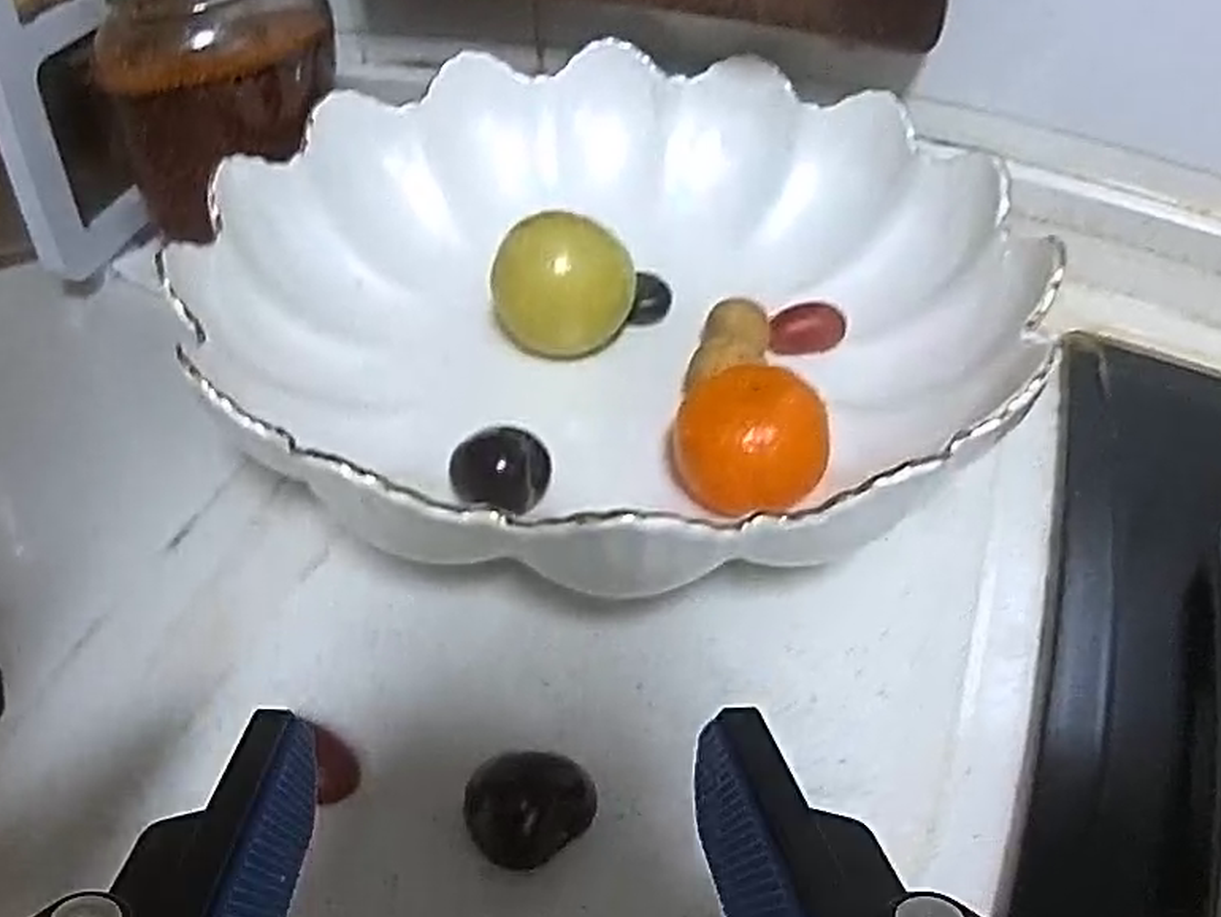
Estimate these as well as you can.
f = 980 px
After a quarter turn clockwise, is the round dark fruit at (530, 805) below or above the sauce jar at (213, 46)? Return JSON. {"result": "below"}
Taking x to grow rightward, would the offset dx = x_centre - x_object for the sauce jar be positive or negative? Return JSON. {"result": "positive"}
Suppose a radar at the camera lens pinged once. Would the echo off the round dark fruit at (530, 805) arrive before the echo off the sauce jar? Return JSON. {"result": "yes"}
